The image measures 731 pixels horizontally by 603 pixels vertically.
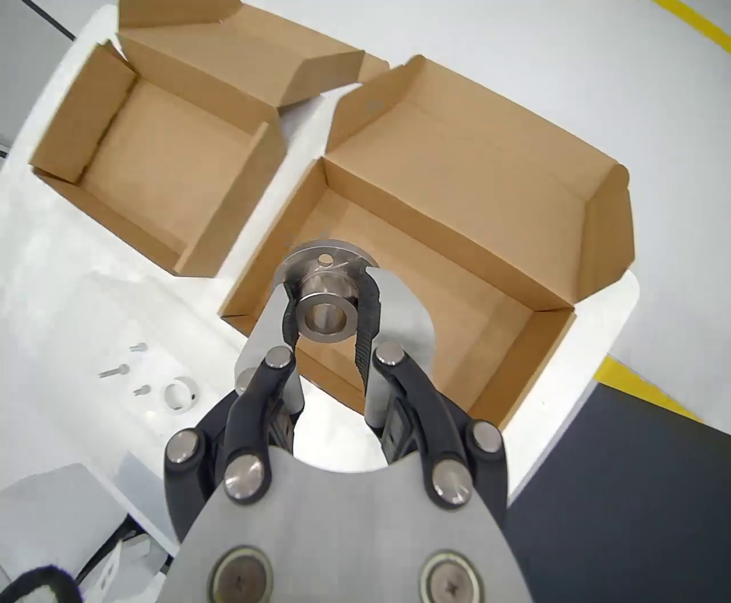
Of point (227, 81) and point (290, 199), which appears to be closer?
point (290, 199)

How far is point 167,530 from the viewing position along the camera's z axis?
0.30m

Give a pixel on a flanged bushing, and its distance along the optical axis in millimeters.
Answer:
[325,316], 138 millimeters

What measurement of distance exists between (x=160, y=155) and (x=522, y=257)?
1.679ft

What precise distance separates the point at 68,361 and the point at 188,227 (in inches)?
11.74

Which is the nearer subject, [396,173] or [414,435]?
[414,435]

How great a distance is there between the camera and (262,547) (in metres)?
0.05

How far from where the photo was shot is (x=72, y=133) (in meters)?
0.38

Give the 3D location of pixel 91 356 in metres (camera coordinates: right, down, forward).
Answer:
(-0.406, 0.093, 0.412)

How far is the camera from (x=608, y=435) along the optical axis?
72.1 centimetres

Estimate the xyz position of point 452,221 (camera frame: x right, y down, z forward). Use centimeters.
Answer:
(10.3, -7.8, 28.5)

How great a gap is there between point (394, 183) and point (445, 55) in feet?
1.12

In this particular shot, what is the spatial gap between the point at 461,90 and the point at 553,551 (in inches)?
43.06

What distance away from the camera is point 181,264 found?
0.32m

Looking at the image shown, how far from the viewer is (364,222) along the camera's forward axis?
1.182 ft

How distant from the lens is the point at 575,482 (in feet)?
2.35

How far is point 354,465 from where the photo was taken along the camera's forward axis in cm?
35.7

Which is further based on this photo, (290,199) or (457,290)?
(457,290)
